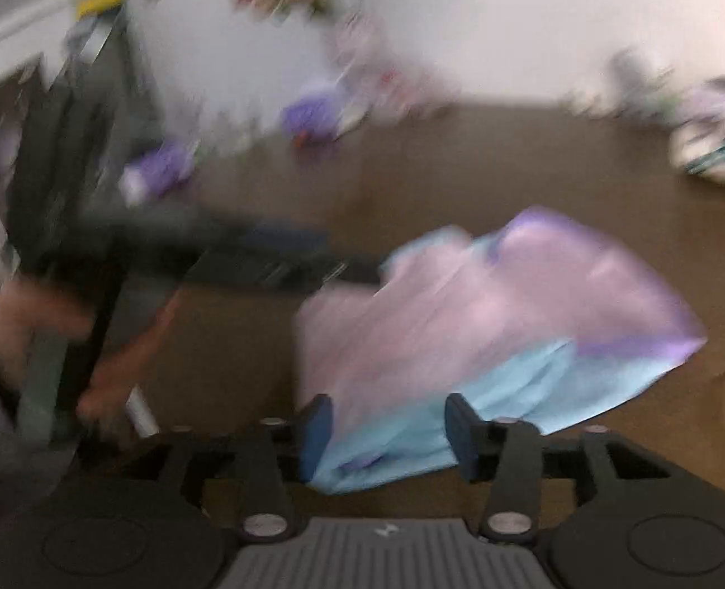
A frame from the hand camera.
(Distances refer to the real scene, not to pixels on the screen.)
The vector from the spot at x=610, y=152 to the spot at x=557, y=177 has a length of 123mm.
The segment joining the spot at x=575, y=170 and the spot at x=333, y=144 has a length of 427mm.
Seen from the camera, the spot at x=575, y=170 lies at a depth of 417mm.
